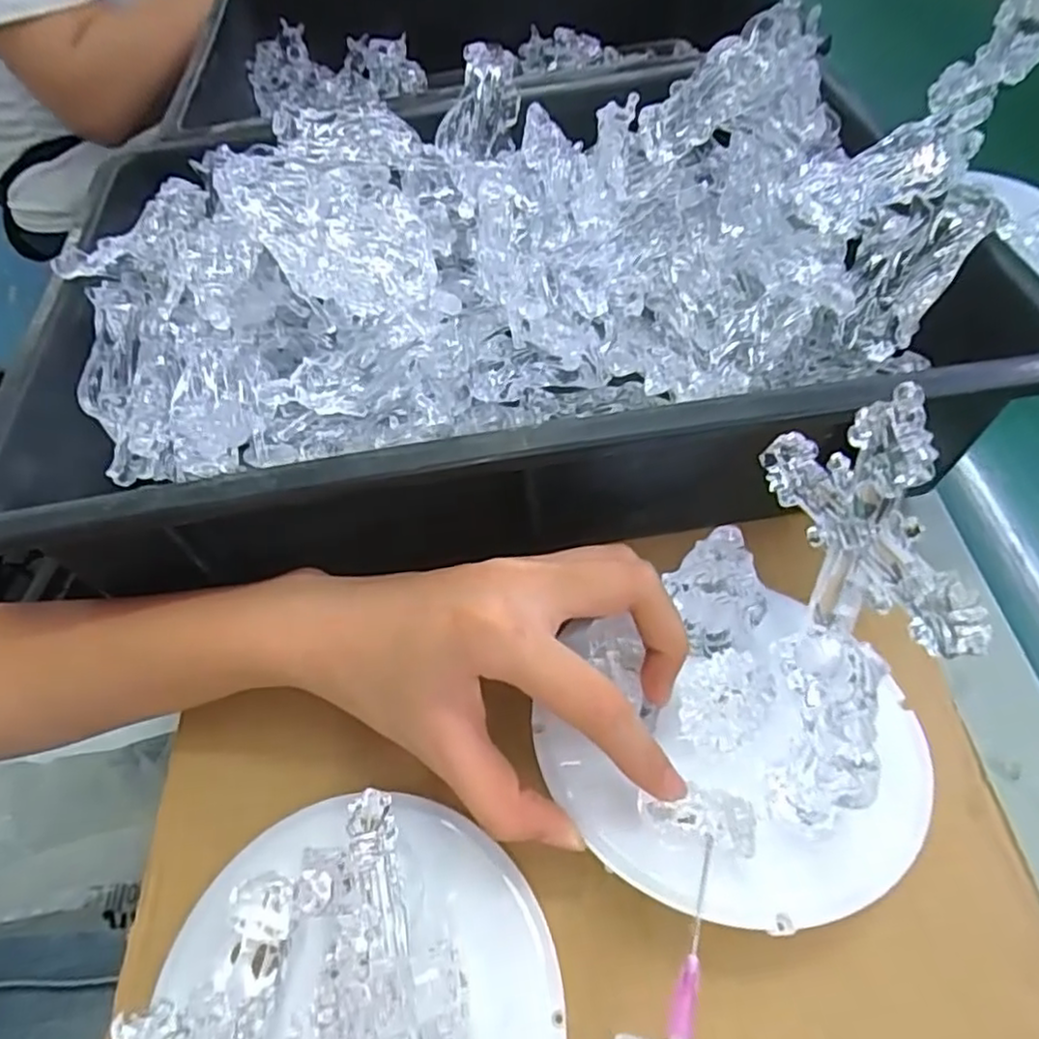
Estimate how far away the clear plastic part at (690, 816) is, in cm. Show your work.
Edge pixels: (637, 801), (755, 829)
True size ≈ 3.8 cm
Size in pixels = √((755 − 637)² + (829 − 801)²) = 121 px
Focal length ≈ 670 px
Depth = focal length × true size / size in pixels = 670 × 3.8 / 121 = 21.0 cm
